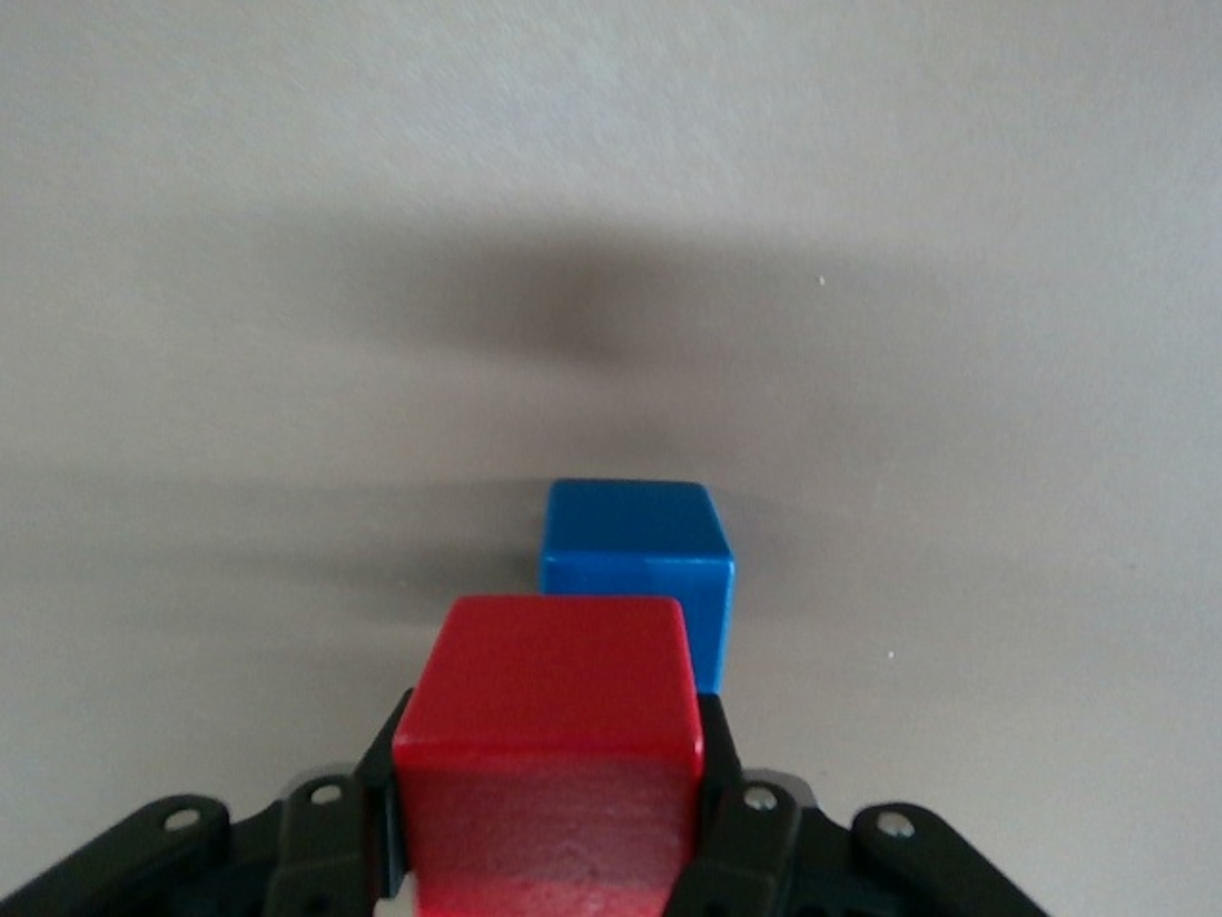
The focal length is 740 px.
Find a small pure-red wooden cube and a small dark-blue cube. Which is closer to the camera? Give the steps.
Small pure-red wooden cube: pixel (545, 755), depth ≈ 12.0 cm
Small dark-blue cube: pixel (636, 564), depth ≈ 18.6 cm
Comparison: 12.0 < 18.6
Answer: small pure-red wooden cube
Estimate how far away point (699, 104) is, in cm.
19.3
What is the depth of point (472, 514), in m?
0.23
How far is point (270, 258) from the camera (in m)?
0.20
